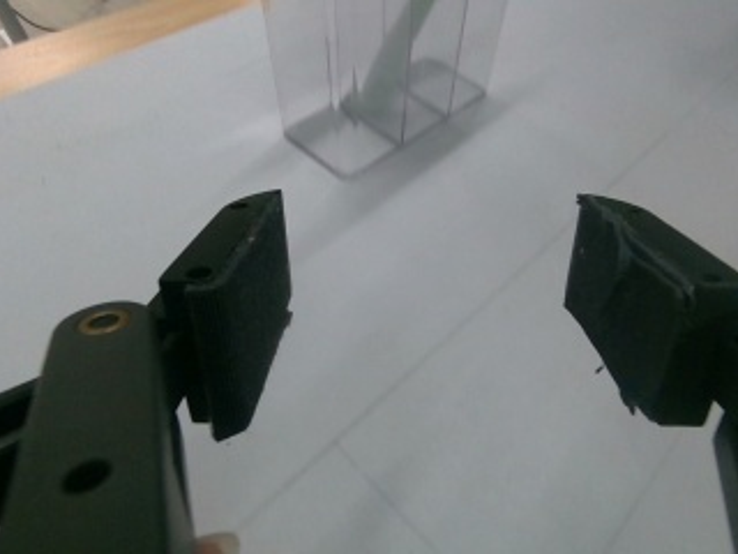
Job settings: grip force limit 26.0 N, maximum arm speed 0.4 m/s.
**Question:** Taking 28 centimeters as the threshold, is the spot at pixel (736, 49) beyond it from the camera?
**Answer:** yes

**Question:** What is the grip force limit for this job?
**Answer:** The grip force limit is 26.0 N.

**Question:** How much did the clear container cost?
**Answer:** Can't tell from the photo

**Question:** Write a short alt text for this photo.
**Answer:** Two dark gripper jaws are open above a pale surface, with a clear divided container standing beyond them.

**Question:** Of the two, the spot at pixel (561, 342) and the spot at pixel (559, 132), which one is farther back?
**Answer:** When the spot at pixel (561, 342) and the spot at pixel (559, 132) are compared by camera distance, the farther is the spot at pixel (559, 132).

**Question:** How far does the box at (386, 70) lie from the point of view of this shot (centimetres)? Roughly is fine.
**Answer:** The box at (386, 70) sits 25 centimeters from the camera.

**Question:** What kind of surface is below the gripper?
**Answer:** A pale, whitish surface with thin seam lines

